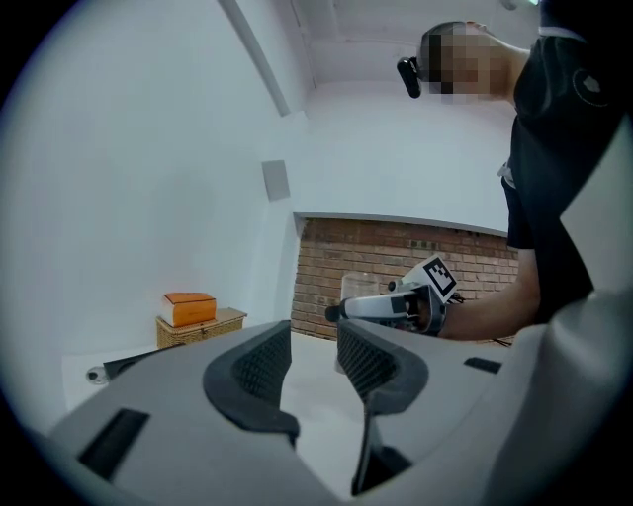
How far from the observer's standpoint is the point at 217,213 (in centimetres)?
51.6

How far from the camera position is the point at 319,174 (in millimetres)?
861

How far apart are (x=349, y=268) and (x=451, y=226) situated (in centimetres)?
66.0

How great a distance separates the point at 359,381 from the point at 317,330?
2.819 feet

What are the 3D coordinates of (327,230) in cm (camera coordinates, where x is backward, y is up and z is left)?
(-95.1, 13.8, -7.3)

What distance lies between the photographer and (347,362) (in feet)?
0.317

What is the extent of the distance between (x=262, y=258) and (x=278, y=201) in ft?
1.132

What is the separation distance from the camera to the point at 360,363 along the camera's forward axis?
0.083 metres

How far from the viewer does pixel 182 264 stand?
0.391 metres

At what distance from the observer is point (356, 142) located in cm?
85.0

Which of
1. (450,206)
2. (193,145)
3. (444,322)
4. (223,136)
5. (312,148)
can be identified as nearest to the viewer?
(444,322)

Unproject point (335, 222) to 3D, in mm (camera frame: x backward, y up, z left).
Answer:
(-949, 190, -125)

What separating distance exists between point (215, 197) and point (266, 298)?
1.769 ft

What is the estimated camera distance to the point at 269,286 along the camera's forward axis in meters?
0.753

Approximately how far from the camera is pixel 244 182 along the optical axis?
63.9 centimetres

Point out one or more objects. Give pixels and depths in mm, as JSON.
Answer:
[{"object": "cup", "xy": [357, 288], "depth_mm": 214}]

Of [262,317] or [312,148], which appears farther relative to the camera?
[312,148]

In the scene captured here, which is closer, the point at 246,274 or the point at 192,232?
the point at 192,232
